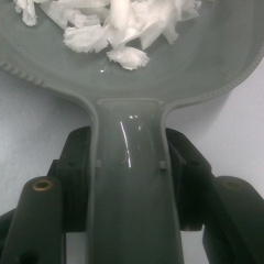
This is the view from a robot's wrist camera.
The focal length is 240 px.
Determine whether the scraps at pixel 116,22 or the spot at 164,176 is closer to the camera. spot at 164,176
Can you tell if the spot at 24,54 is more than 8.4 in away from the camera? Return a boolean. False
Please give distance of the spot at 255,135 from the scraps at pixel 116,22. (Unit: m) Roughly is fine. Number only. 0.11
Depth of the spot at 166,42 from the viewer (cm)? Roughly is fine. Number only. 13
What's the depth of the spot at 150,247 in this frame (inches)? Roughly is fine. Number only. 3
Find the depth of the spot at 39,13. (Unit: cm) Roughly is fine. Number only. 11
